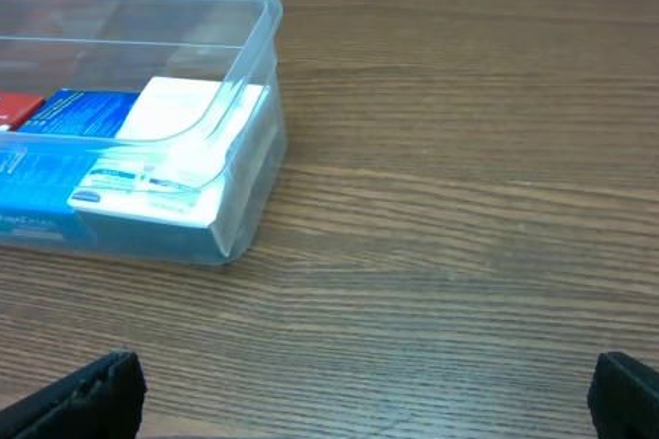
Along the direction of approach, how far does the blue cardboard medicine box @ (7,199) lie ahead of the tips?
That'd be 156 millimetres.
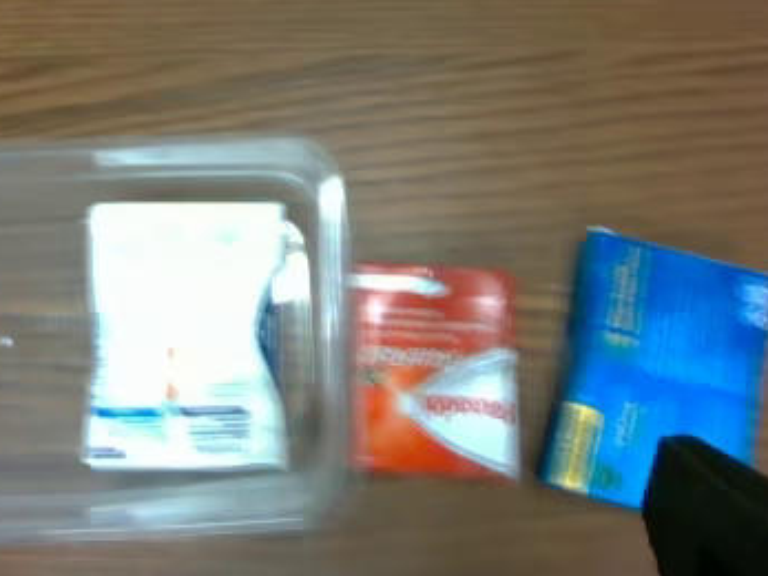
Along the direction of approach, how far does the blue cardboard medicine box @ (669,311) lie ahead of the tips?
That'd be 194 millimetres.
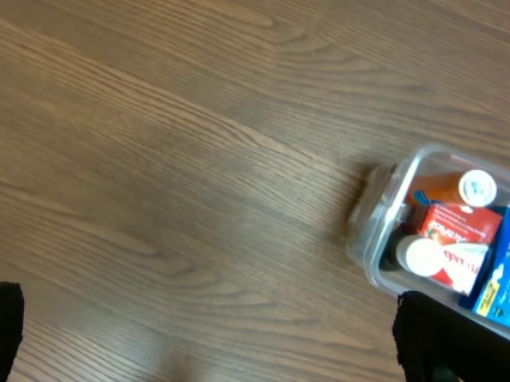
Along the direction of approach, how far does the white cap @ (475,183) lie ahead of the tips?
That'd be 180 millimetres.
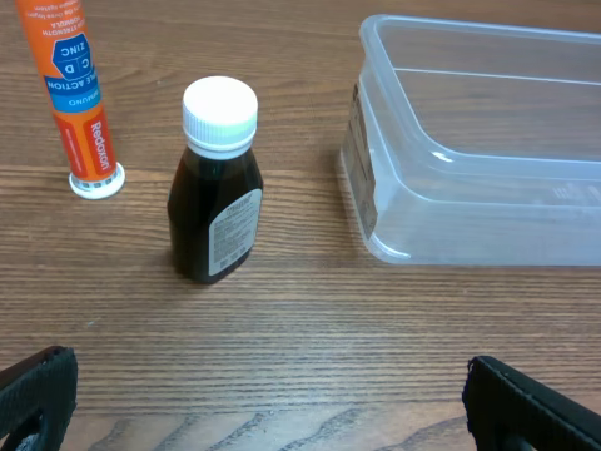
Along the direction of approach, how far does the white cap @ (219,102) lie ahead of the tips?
That'd be 91 millimetres.
